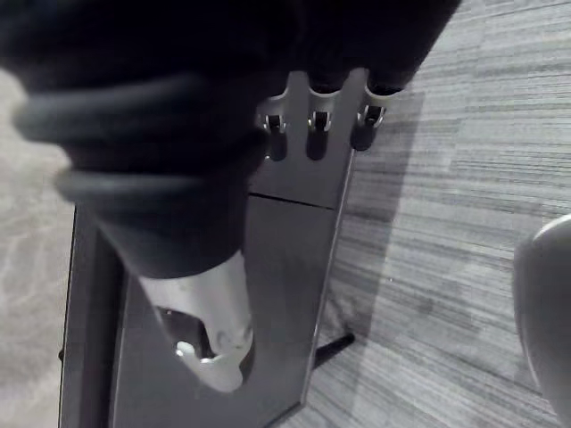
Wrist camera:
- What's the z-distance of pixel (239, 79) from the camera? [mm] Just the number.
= 49
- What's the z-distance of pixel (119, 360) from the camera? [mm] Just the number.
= 258
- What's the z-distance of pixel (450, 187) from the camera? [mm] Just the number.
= 560
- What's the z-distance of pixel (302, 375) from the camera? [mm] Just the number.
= 542
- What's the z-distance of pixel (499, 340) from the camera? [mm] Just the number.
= 505
